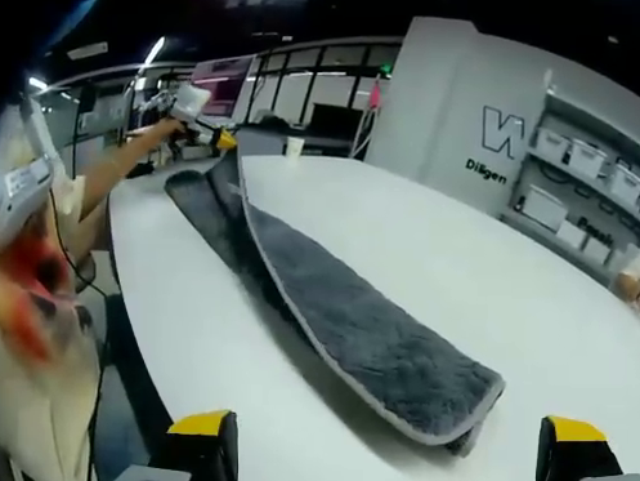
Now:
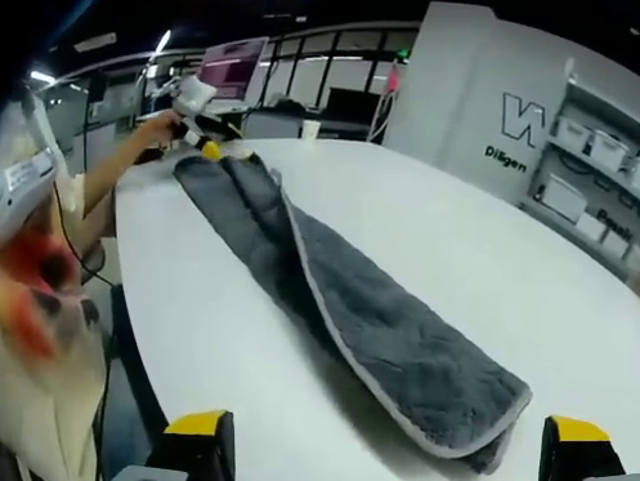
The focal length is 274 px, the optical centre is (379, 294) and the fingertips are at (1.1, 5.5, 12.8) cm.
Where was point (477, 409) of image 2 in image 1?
[455, 399]
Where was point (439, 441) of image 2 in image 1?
[425, 430]
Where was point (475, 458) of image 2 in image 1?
[455, 442]
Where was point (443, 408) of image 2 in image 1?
[425, 401]
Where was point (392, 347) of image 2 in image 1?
[372, 347]
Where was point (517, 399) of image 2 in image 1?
[490, 387]
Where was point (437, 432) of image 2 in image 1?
[422, 422]
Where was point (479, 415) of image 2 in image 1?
[458, 404]
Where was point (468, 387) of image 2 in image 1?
[445, 380]
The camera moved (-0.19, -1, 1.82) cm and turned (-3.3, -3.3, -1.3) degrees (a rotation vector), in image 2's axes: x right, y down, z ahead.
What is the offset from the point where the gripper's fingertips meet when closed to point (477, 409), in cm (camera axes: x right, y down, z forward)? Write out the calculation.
Same point in image 1: (455, 399)
Lens distortion: too large to triangulate
Depth ~ 16.3 cm
Right of the camera ~ 6.5 cm
Down from the camera ~ 7.7 cm
From the fingertips = (right, down, depth) - fingertips = (6.5, 7.7, 16.3) - (1.1, 5.5, 12.8) = (5.4, 2.2, 3.5) cm
Would closing now pinch that exact spot? no
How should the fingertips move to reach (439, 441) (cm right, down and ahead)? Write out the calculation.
Same point in image 1: (425, 430)
Lens distortion: too large to triangulate
Depth ~ 14.4 cm
Right of the camera ~ 3.6 cm
Down from the camera ~ 8.8 cm
From the fingertips = (right, down, depth) - fingertips = (3.6, 8.8, 14.4) - (1.1, 5.5, 12.8) = (2.5, 3.3, 1.6) cm
Would closing now pinch that exact spot? no
